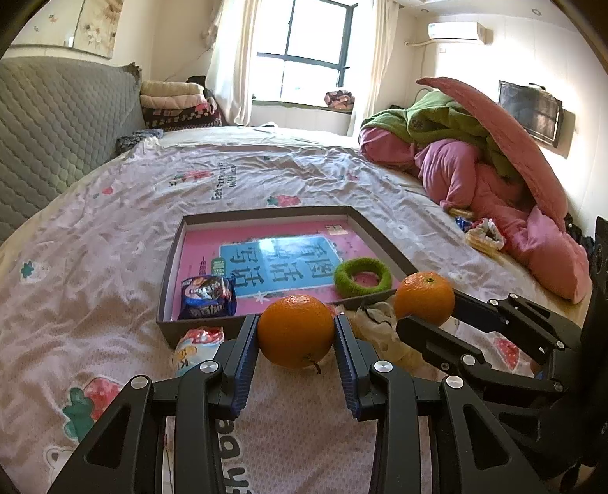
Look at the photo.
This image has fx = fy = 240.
Find the distance between the point at <283, 239> and the camera. Tell me briefly.

37.9 cm or so.

I need to know which of the blue snack packet @ <208, 297> and the point at <149, 267> is farther from the camera. Tell me briefly.

That's the point at <149, 267>.

For this image, determine the depth of the shallow dark box @ <168, 264>. Tell me briefly.

About 25.7 cm.

Need to know the nearer one: the point at <355, 121> or the point at <323, 296>. Tell me briefly.

The point at <323, 296>, I think.

Under 280 cm from the camera, the point at <234, 94>? Write 1 for yes and 0 for no.

1

Distance from camera: which is greater, the point at <460, 125> or the point at <416, 93>? Tell me briefly.

The point at <416, 93> is the more distant one.

